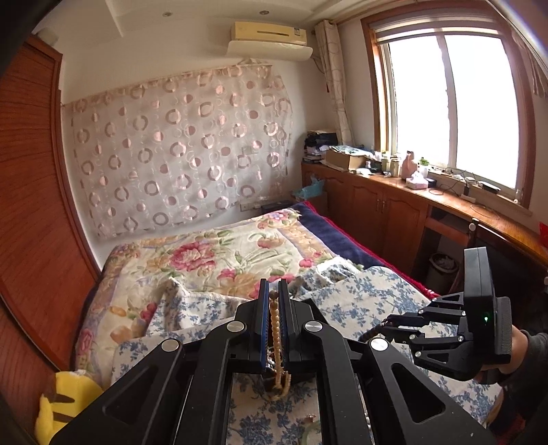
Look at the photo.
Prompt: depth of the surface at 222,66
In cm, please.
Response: Roughly 152.4 centimetres from the viewpoint.

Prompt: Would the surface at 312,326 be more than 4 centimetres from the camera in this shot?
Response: Yes.

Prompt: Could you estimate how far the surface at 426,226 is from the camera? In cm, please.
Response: 110.9 centimetres.

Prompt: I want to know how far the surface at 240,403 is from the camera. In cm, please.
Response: It's roughly 23.9 centimetres from the lens.

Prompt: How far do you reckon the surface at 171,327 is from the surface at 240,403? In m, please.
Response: About 0.512 metres.

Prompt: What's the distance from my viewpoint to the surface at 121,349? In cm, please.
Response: 30.4 centimetres from the camera.

